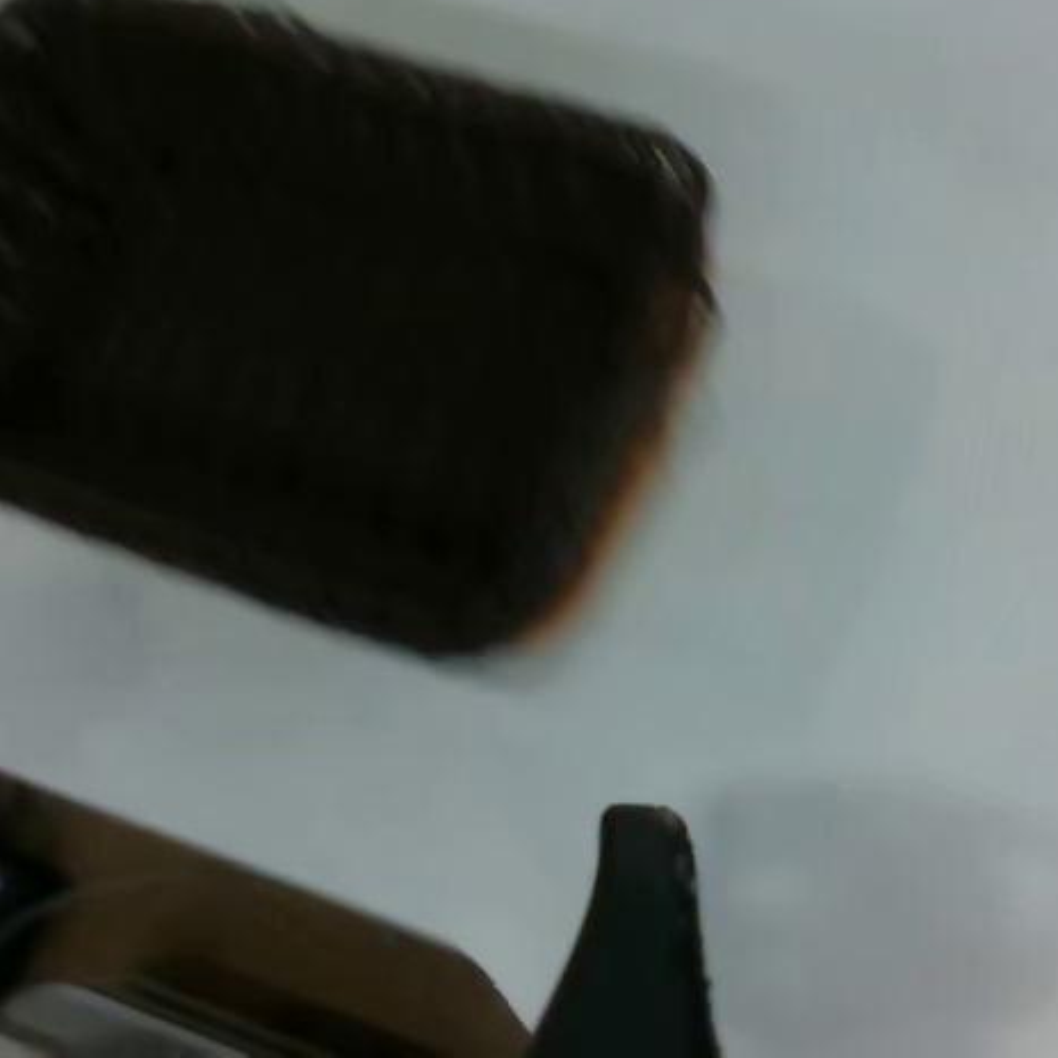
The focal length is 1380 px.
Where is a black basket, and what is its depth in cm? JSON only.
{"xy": [279, 308], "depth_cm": 60.6}
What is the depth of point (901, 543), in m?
0.572
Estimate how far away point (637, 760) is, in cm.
57.2
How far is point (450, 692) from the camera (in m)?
0.587
